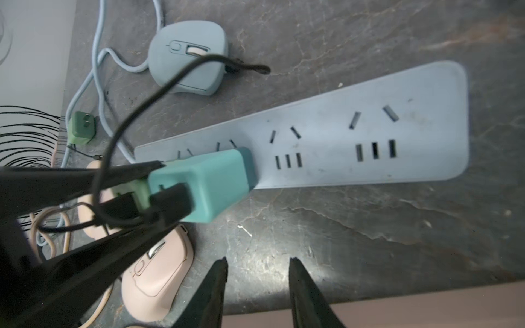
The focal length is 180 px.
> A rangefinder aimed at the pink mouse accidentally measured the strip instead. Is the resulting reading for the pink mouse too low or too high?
Too low
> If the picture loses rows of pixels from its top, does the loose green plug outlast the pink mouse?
No
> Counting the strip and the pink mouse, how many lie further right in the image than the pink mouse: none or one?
One
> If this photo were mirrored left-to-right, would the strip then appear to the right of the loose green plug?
No
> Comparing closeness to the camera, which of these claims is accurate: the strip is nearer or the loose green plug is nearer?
The strip is nearer
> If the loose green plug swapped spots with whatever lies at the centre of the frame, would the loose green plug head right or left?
Right
